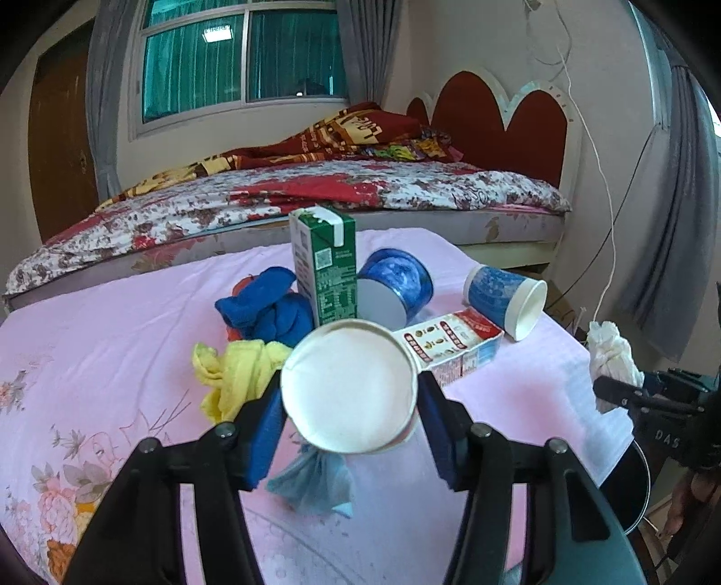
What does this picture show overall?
A gripper holds a round, white-ended object above a cloth-covered table with cups, cartons and crumpled cloths, in a bedroom.

Which is the more faraway one, the bed at 315,193 or point 223,443?
the bed at 315,193

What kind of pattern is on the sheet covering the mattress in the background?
It has a floral pattern in red, brown and white.

Which sits in front relative to the camera, point 473,124 or point 130,209?
point 130,209

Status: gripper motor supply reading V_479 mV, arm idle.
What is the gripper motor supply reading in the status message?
V_479 mV

How much further from the camera does the dark blue cloth at 266,303 appear to be than the yellow cloth at 235,375 in cm?
about 2.7 centimetres

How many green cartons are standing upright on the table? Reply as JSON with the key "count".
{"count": 1}

